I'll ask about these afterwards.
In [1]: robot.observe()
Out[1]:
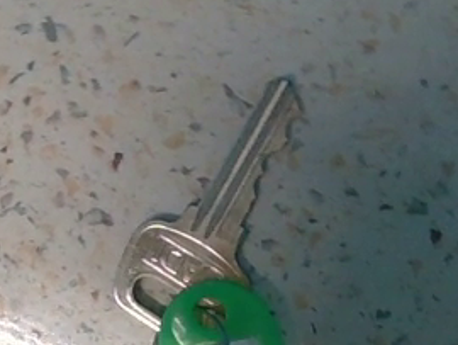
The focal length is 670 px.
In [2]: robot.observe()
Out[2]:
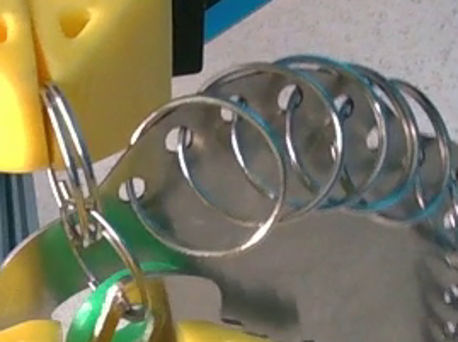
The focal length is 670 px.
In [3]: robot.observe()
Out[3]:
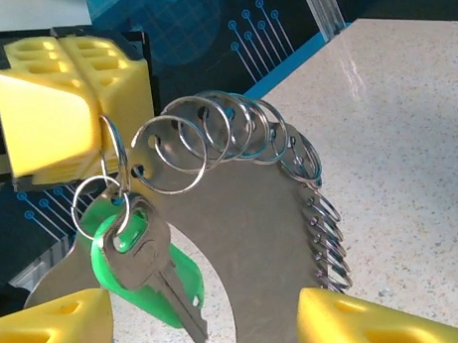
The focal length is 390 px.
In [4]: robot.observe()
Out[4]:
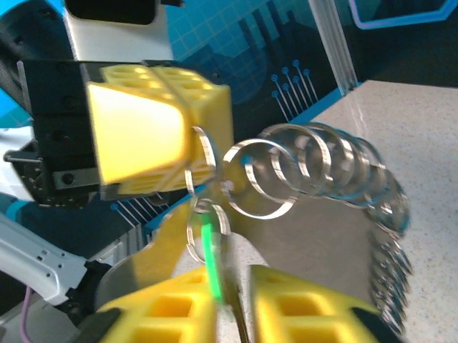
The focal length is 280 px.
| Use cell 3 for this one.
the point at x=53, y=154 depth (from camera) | 11.0 centimetres. |
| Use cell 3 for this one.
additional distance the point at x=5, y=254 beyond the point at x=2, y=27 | 58.4 centimetres. |
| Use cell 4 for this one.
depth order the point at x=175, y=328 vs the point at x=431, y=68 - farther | The point at x=431, y=68. |
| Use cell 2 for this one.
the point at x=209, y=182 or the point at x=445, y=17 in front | The point at x=209, y=182. |
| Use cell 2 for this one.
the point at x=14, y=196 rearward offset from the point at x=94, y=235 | 59.3 centimetres. |
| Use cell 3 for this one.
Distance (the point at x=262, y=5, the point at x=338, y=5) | 16.7 centimetres. |
